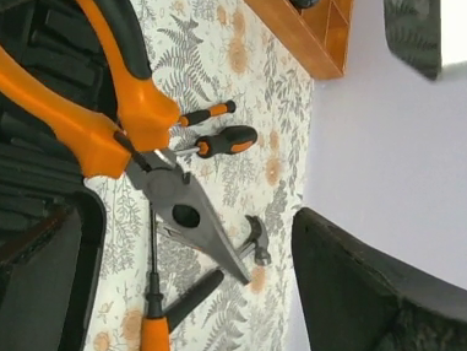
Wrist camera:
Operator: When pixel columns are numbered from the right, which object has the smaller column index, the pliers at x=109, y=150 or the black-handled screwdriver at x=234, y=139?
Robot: the black-handled screwdriver
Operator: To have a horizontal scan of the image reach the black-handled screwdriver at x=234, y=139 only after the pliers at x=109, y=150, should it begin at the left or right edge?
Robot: left
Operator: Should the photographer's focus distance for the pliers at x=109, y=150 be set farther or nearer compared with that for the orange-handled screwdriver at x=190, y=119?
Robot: nearer
